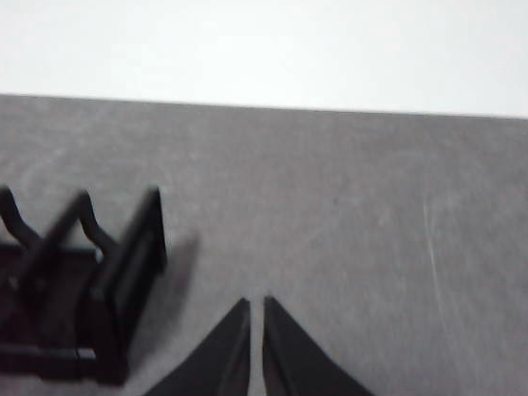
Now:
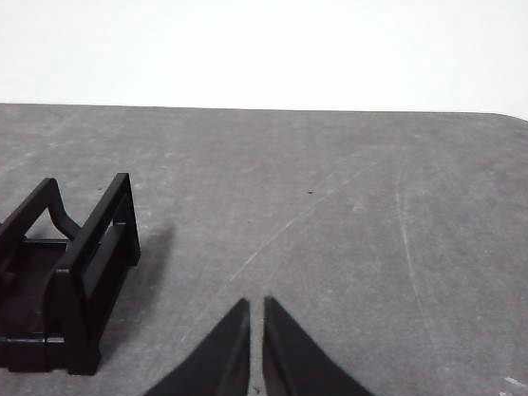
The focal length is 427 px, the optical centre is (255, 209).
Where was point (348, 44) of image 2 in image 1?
[378, 44]
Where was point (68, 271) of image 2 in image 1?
[102, 292]
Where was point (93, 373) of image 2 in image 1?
[121, 383]
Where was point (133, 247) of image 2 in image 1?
[160, 256]
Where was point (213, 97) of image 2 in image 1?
[239, 95]
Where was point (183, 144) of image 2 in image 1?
[209, 145]
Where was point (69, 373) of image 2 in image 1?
[98, 382]
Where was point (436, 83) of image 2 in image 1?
[468, 86]
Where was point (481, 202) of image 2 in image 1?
[511, 217]
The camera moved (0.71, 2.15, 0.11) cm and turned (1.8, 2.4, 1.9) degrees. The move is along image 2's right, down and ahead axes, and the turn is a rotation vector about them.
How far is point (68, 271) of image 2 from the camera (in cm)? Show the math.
Same point in image 1: (102, 292)
Lens distortion: small
Corrected for the turn = (102, 292) rotated by (-1.8, -2.4, -1.9) degrees = (84, 313)
Shift in y = 313 - 271 = 42 px
Pixels from centre = 313 - 209 = 104 px
Depth = (focal length * move down - pixels from centre * move ahead) / shift = (427 * 2.15 - 104 * 0.11) / 42 = (918.05 - 11.44) / 42 = 906.61 / 42 = 21.6 cm
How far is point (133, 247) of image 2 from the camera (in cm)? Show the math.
Same point in image 1: (160, 256)
Lens distortion: small
Corrected for the turn = (160, 256) rotated by (-1.8, -2.4, -1.9) degrees = (142, 274)
Shift in y = 274 - 247 = 27 px
Pixels from centre = 274 - 209 = 65 px
Depth = (focal length * move down - pixels from centre * move ahead) / shift = (427 * 2.15 - 65 * 0.11) / 27 = (918.05 - 7.15) / 27 = 910.9 / 27 = 33.7 cm
